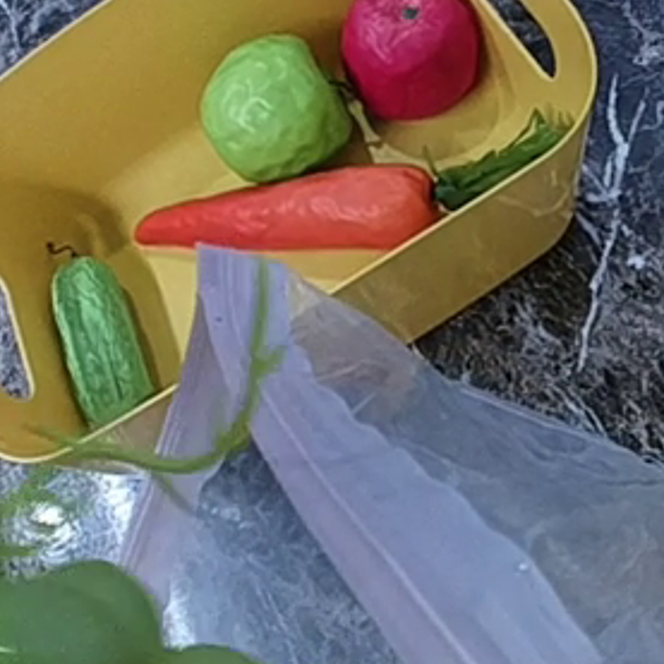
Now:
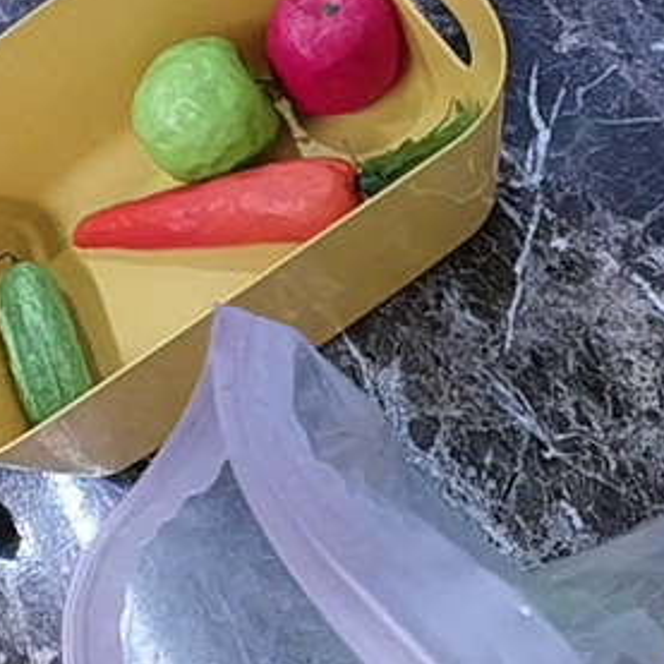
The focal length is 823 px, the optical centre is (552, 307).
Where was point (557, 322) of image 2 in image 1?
[632, 342]
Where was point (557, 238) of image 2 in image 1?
[634, 256]
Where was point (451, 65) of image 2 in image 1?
[533, 74]
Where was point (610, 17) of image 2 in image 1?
out of view
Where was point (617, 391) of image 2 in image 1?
out of view
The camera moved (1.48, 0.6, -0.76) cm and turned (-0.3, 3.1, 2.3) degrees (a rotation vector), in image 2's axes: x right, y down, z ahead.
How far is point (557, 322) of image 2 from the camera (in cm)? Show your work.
Match in image 1: (632, 342)
Lens distortion: small
Without the rotation = (632, 342) rotated by (0.3, -3.1, -2.3) degrees = (588, 335)
Shift in x = 588 - 557 = 31 px
Pixels from centre = 588 - 552 = 36 px
Depth = (focal length × move right - pixels from centre × move ahead) / shift = (823 × 1.48 - 36 × (-0.76)) / 31 = (1218.04 - (-27.36)) / 31 = 1245.4 / 31 = 40.2 cm
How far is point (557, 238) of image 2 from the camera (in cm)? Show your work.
Match in image 1: (634, 256)
Lens distortion: small
Without the rotation = (634, 256) rotated by (0.3, -3.1, -2.3) degrees = (587, 250)
Shift in x = 587 - 557 = 30 px
Pixels from centre = 587 - 552 = 35 px
Depth = (focal length × move right - pixels from centre × move ahead) / shift = (823 × 1.48 - 35 × (-0.76)) / 30 = (1218.04 - (-26.6)) / 30 = 1244.64 / 30 = 41.5 cm
